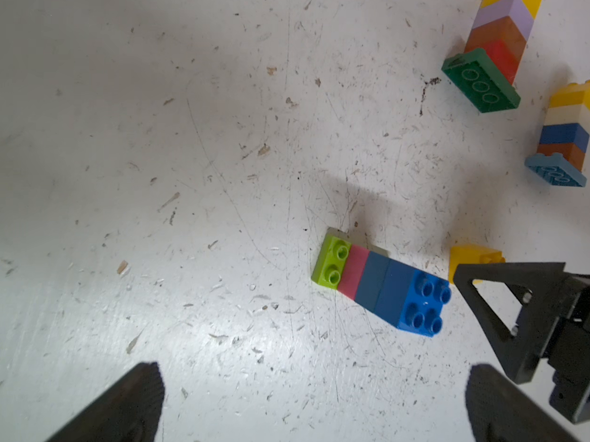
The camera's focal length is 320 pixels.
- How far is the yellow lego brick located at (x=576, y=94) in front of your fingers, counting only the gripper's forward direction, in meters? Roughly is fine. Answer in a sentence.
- Moving straight along its axis, the tool tip reaches the level of the yellow lego brick located at (x=576, y=94) after 0.27 m.
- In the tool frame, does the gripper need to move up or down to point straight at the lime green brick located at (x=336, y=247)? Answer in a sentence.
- In the gripper frame, pointing straight at the lime green brick located at (x=336, y=247) requires the gripper to move down.
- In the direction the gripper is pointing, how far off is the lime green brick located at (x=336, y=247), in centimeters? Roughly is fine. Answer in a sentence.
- The along-axis distance from the fingertips to the lime green brick located at (x=336, y=247) works out to 11 cm.
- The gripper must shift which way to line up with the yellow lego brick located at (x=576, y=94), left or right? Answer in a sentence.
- Relative to my fingers, the yellow lego brick located at (x=576, y=94) is on my right.
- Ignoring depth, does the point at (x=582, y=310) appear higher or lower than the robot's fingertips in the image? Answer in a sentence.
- In the image, the point at (x=582, y=310) appears higher than the robot's fingertips.
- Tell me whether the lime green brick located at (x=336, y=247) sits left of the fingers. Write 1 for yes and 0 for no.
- 0
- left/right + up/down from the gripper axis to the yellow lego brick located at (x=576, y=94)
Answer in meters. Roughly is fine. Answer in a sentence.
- The sideways and vertical offset from the gripper's axis to the yellow lego brick located at (x=576, y=94) is 0.27 m to the right and 0.04 m up.
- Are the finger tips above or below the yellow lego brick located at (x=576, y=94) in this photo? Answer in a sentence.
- The finger tips appear below the yellow lego brick located at (x=576, y=94) in the photo.
